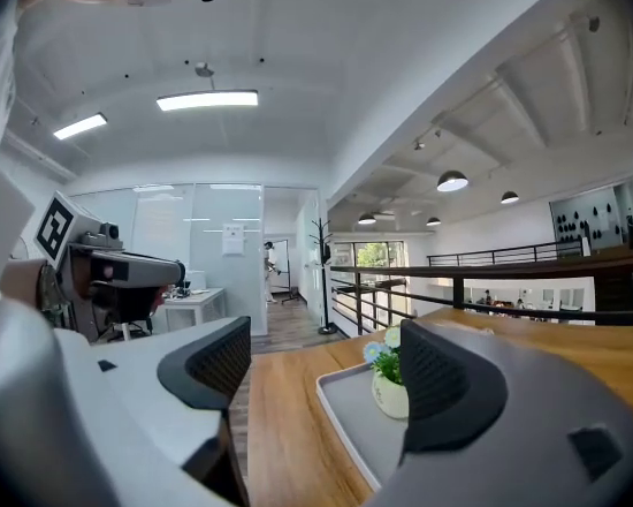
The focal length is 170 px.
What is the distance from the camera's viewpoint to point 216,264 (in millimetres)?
2340

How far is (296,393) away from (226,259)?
2390 millimetres

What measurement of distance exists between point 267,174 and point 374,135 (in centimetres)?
179.4

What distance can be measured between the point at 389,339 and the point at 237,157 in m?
3.132

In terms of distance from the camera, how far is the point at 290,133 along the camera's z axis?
8.886ft

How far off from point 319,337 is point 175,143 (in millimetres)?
3926

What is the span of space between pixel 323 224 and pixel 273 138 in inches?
69.20

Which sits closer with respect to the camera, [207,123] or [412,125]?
[412,125]

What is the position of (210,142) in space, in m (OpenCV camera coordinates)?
(-1.819, -1.836, 2.357)

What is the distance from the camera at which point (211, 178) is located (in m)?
2.359

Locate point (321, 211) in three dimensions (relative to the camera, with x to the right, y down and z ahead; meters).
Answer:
(0.082, -0.678, 2.753)

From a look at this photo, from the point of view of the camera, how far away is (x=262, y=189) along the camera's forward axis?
2.575 m

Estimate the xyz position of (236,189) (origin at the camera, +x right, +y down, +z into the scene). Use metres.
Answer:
(-1.251, -0.976, 2.475)

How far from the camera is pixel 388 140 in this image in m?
1.281

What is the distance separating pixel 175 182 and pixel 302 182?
2.065 metres

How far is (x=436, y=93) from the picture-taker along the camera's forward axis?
72.1 cm

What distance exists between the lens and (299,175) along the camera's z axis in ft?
8.964

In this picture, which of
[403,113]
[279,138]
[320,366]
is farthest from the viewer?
[279,138]

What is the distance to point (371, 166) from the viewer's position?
174.2cm

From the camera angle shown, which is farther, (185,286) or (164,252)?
(164,252)

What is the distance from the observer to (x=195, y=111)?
1965mm

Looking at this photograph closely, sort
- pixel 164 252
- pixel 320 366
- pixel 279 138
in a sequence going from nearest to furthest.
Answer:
1. pixel 320 366
2. pixel 164 252
3. pixel 279 138

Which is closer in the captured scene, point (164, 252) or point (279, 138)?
point (164, 252)
